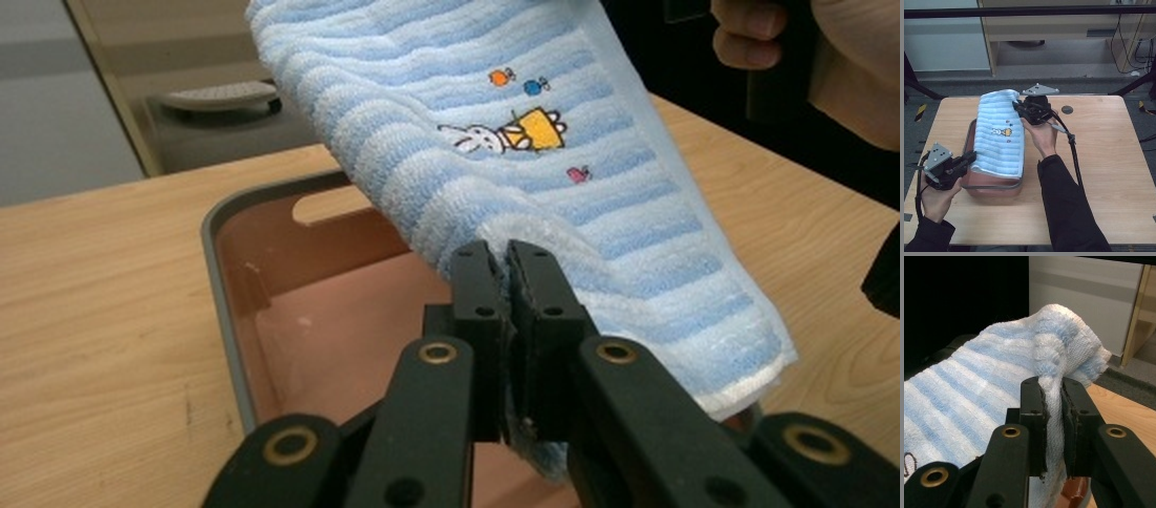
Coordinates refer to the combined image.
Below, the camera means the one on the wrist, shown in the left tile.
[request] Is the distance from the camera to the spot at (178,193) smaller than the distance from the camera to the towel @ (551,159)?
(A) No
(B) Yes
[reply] (A) No
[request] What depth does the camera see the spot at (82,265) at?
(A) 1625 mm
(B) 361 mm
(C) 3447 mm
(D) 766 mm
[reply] (B) 361 mm
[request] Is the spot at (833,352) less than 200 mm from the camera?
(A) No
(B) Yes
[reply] (A) No
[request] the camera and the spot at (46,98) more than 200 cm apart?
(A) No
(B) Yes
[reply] (A) No
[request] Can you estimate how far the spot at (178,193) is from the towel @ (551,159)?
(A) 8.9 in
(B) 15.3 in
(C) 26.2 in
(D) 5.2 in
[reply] (B) 15.3 in
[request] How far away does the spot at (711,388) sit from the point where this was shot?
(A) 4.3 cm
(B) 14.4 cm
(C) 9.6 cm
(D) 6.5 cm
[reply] (B) 14.4 cm
